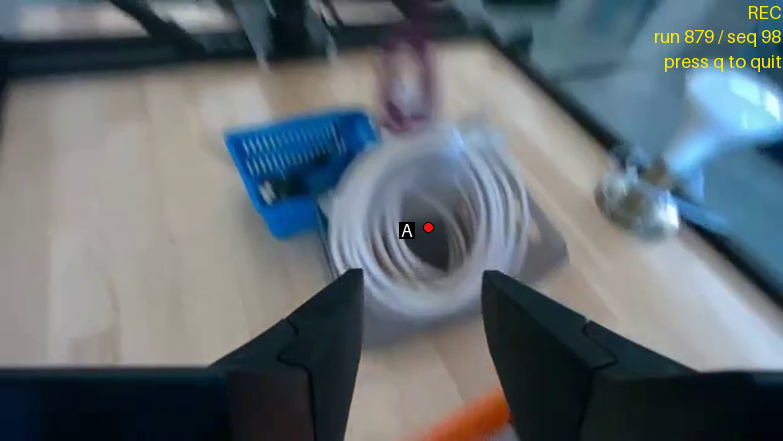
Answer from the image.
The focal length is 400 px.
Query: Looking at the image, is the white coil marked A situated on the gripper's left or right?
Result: Right for the white coil marked A.
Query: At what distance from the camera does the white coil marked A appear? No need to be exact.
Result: The depth is 42 cm.
